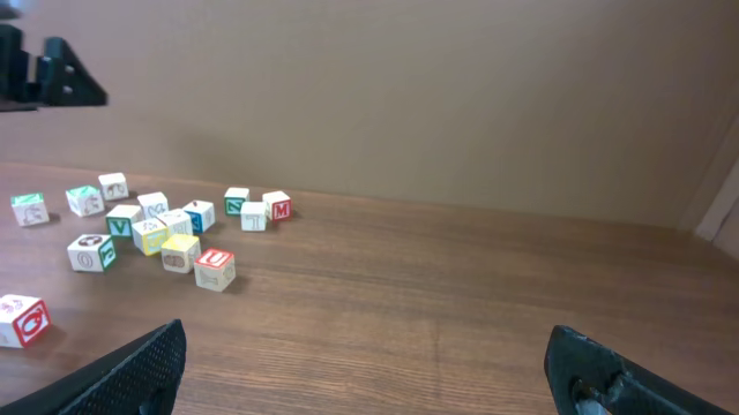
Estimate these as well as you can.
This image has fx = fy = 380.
How far into the scene is the point at (497, 42), counting from the camera?
Answer: About 20.7 inches from the camera.
How far into the scene is the point at (529, 292), counting from the camera?
Answer: About 17.1 inches from the camera.
How far into the scene is the point at (284, 185), counting from the camera?
Answer: About 25.2 inches from the camera.
How far into the scene is the point at (590, 283), counting from the camera?
Answer: About 18.3 inches from the camera.
How far into the scene is the point at (465, 262), counting from the camera?
Answer: About 19.0 inches from the camera.
